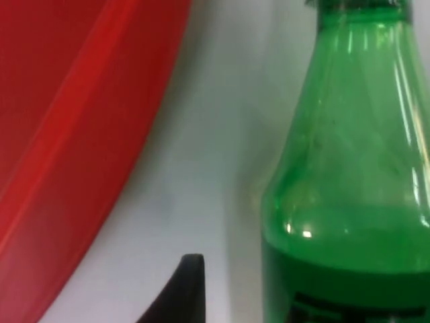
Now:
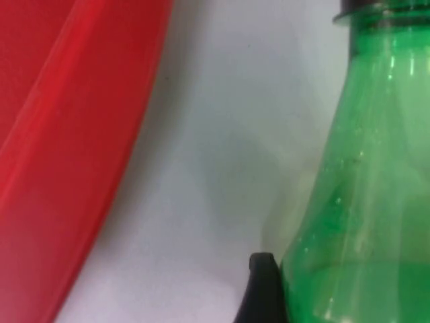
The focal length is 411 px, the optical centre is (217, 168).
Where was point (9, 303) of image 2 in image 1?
[60, 219]
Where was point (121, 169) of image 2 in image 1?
[151, 117]
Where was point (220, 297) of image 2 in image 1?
[222, 231]
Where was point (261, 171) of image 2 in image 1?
[258, 129]
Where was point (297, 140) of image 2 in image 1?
[288, 104]
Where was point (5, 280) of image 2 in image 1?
[59, 200]
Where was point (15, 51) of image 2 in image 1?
[64, 24]
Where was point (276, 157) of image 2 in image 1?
[270, 118]
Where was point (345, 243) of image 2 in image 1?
[324, 187]
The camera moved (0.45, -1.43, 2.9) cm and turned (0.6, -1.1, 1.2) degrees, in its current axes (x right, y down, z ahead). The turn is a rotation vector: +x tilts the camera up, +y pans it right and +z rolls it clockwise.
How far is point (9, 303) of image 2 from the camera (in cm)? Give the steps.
Same point in image 1: (60, 219)
Lens distortion: small
With the camera's turn undone = (60, 219) rotated by (-0.6, 1.1, -1.2) degrees = (70, 226)
Shift in y = 226 - 303 = -77 px
Pixels from centre = 226 - 168 = 58 px
Depth = (focal length * move down - pixels from centre * move ahead) / shift = (411 * (-1.43) - 58 * 2.9) / (-77) = (-587.73 - 168.2) / (-77) = -755.93 / (-77) = 9.8 cm
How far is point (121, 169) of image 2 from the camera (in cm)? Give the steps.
Same point in image 1: (151, 117)
Lens distortion: small
With the camera's turn undone = (151, 117) rotated by (-0.6, 1.1, -1.2) degrees = (158, 123)
Shift in y = 123 - 169 = -46 px
Pixels from centre = 123 - 168 = -45 px
Depth = (focal length * move down - pixels from centre * move ahead) / shift = (411 * (-1.43) - (-45) * 2.9) / (-46) = (-587.73 - (-130.5)) / (-46) = -457.23 / (-46) = 9.9 cm
